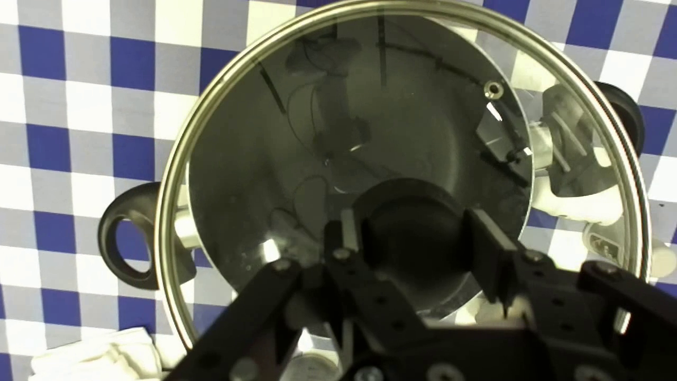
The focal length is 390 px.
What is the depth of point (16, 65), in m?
0.355
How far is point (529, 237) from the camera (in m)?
0.400
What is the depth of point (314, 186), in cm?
21.0
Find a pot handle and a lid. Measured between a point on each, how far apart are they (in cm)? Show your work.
Pot handle: at (133, 207), depth ≈ 28.0 cm
Lid: at (393, 89), depth ≈ 20.9 cm
Gap in the image plane ≈ 19.0 cm
Depth gap = 28.0 - 20.9 = 7.1 cm
Total distance = sqrt(gap in the image plane^2 + depth gap^2) = sqrt(19.0^2 + 7.1^2) = 20.3 cm
